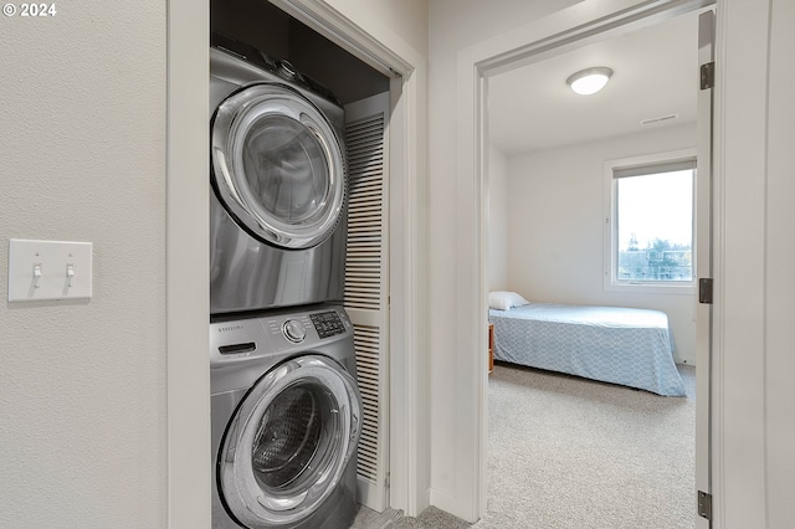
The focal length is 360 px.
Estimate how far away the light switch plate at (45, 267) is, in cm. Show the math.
Opposite edges: (7, 270), (92, 270)
Real size ~ 16.8 cm
Apparent size = 92 - 7 = 85 px
Depth = focal length * real size / apparent size = 360 * 16.8 / 85 = 71.2 cm
